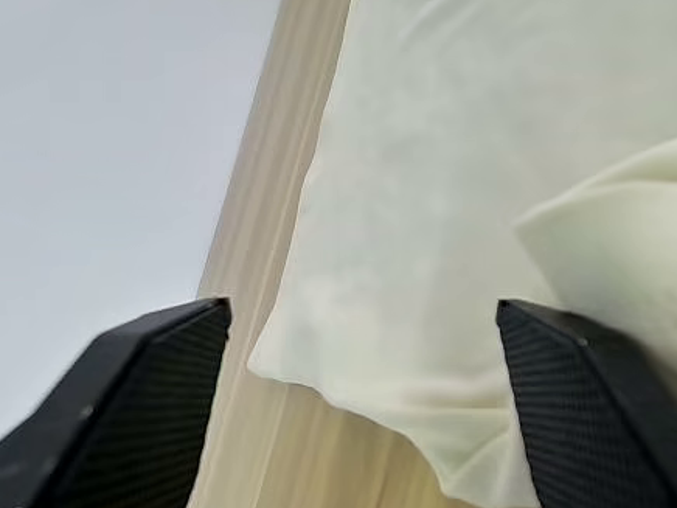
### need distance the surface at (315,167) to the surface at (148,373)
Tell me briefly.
10.1 in or so.

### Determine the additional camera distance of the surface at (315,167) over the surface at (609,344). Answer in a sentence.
It's 9.7 in deeper.

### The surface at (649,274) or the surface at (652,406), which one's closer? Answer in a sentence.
The surface at (652,406) is nearer.

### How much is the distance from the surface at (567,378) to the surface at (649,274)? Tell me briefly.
Close to 1.0 in.

